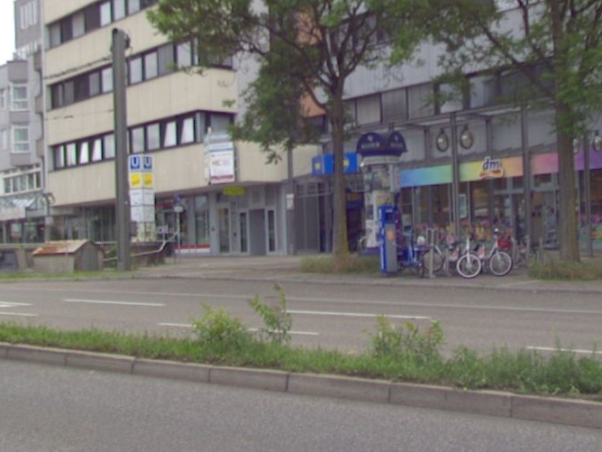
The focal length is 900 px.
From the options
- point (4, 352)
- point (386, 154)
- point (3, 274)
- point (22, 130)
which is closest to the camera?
point (4, 352)

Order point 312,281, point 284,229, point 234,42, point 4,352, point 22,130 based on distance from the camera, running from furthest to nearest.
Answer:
point 22,130 → point 284,229 → point 234,42 → point 312,281 → point 4,352

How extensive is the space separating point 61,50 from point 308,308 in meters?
42.4

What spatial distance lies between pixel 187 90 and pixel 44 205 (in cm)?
1417

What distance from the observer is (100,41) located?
2066 inches

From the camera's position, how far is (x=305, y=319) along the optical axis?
50.1 feet

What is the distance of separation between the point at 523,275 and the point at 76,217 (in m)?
41.1

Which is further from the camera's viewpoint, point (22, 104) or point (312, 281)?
point (22, 104)

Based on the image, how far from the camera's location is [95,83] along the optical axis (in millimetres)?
56748

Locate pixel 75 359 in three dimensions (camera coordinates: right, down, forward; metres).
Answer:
(-2.27, 1.30, 9.10)

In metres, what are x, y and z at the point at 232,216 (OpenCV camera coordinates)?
(-3.52, -0.50, 46.66)

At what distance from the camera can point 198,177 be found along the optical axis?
1771 inches

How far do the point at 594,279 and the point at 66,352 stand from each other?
15.4 metres

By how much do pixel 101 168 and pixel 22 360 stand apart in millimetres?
44041

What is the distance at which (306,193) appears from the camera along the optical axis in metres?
42.1

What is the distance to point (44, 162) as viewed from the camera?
58023 millimetres

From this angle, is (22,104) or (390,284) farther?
(22,104)

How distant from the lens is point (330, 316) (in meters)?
16.0

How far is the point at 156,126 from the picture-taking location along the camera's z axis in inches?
1914

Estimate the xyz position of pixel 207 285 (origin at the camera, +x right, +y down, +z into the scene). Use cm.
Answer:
(-261, 161, 2515)

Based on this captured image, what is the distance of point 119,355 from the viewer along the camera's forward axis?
895 centimetres

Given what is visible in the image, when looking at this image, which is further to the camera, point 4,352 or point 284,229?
point 284,229

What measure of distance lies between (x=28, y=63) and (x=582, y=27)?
48208 millimetres
